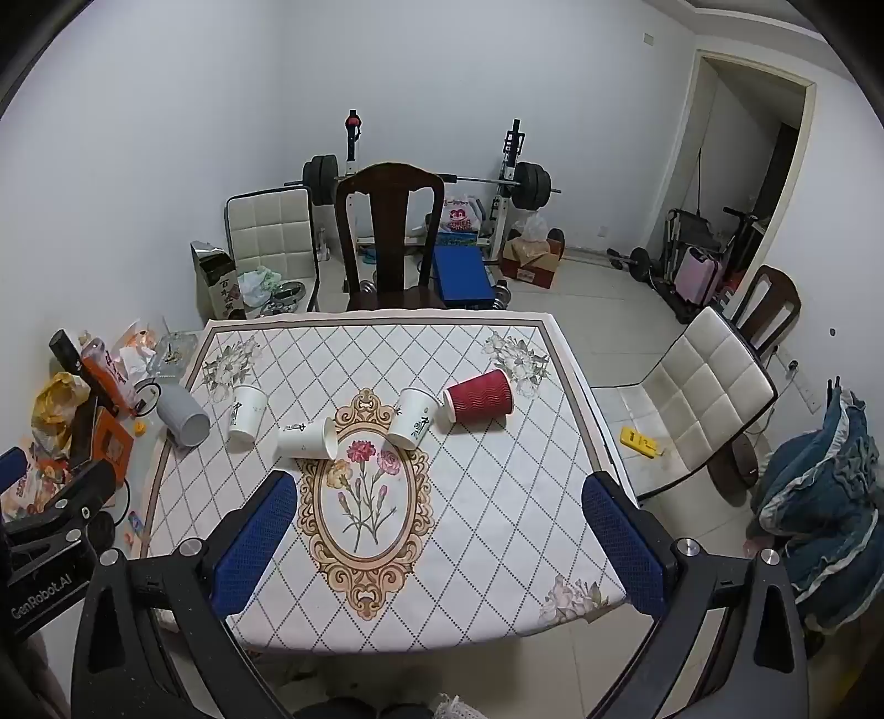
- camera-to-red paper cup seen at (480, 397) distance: 23.2 inches.
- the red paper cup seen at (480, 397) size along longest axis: 4.7 inches.
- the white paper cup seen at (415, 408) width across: 2.4 inches.
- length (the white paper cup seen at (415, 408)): 4.1 inches.
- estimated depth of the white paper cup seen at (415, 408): 22.4 inches.
